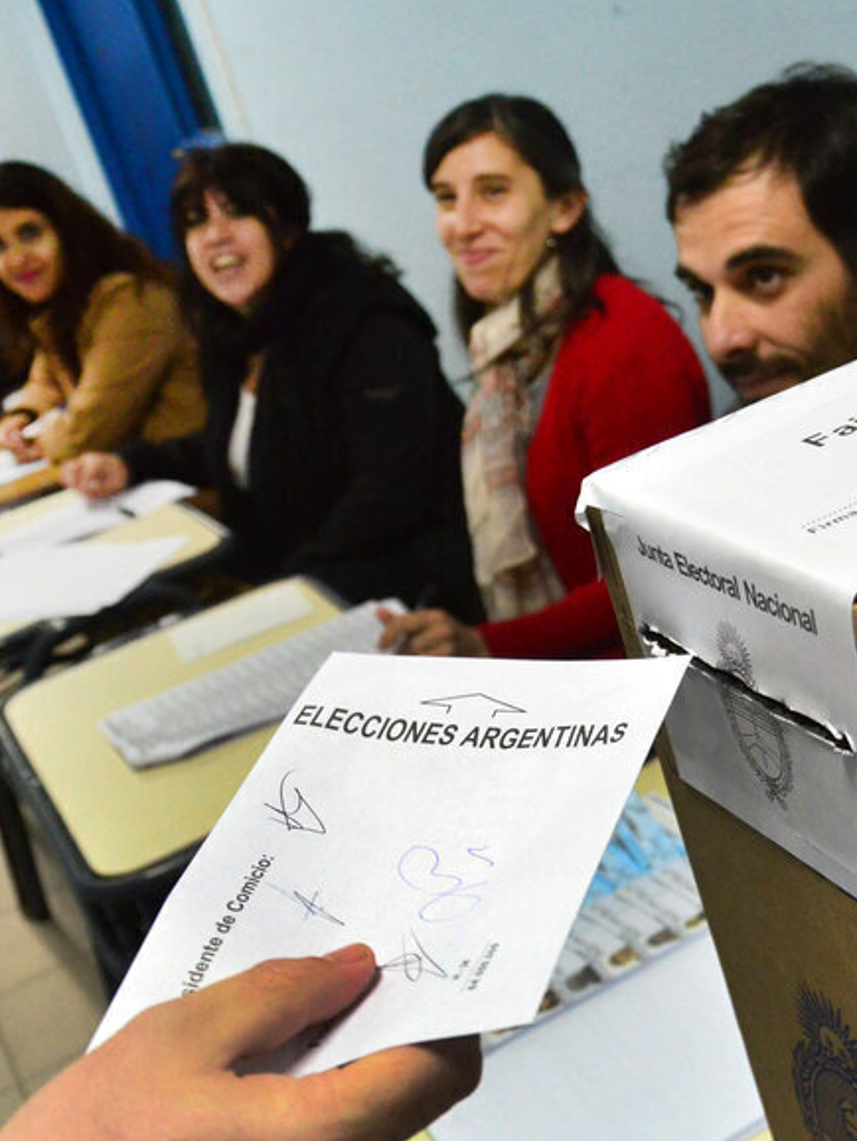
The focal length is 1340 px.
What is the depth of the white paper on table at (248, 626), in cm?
211.5
